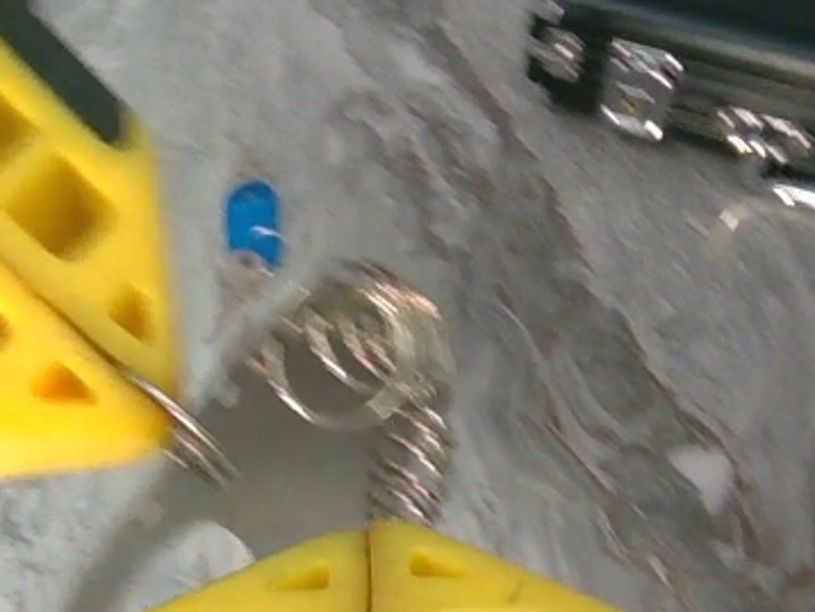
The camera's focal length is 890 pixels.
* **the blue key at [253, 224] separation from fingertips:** 28.2cm
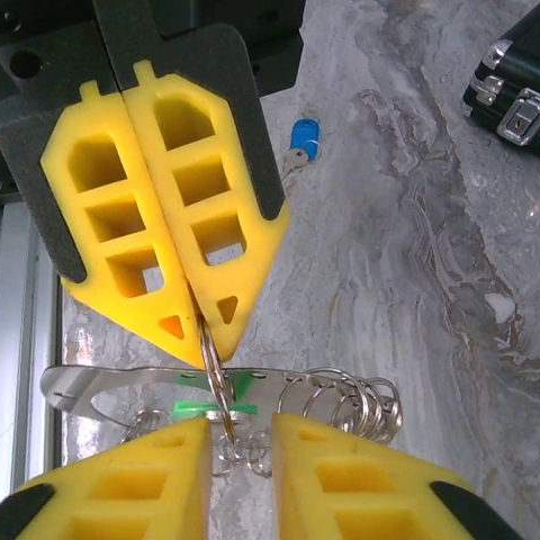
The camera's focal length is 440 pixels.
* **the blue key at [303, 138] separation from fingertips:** 31.2cm
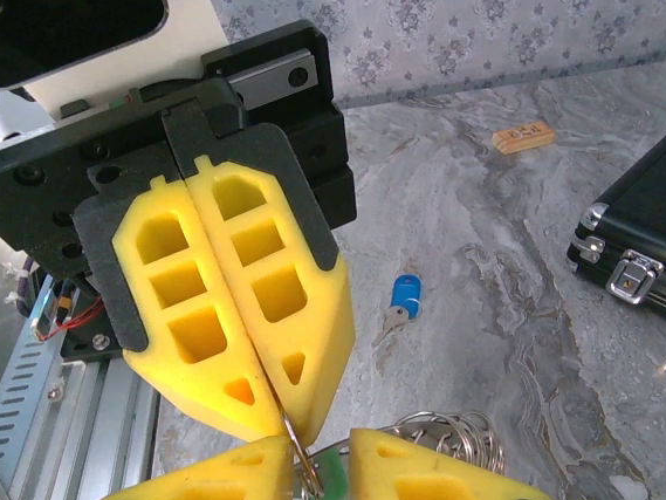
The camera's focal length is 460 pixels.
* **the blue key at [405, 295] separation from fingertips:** 29.6cm
